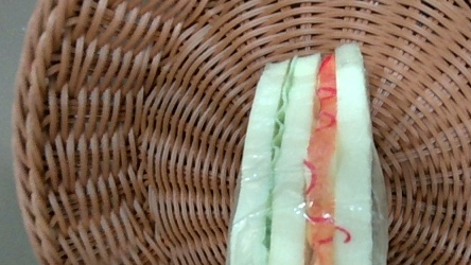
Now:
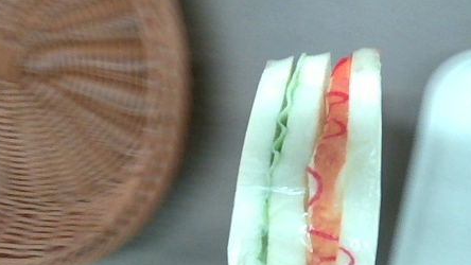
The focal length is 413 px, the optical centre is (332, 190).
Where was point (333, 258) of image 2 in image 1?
moved
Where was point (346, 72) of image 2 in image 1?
moved
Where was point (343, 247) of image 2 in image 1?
moved
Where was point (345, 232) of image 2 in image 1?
moved
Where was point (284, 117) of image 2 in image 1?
moved
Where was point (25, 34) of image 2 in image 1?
hidden
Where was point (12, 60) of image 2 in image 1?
hidden
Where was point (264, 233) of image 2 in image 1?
moved
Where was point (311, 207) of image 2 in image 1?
moved
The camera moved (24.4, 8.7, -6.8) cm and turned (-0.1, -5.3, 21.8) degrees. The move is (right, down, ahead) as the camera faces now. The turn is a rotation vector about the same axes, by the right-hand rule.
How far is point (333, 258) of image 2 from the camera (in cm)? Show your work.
Match in image 1: it moved, so can't triangulate
Depth ≈ 12.3 cm
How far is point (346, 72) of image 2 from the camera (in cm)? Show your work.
Match in image 1: it moved, so can't triangulate
Depth ≈ 16.0 cm
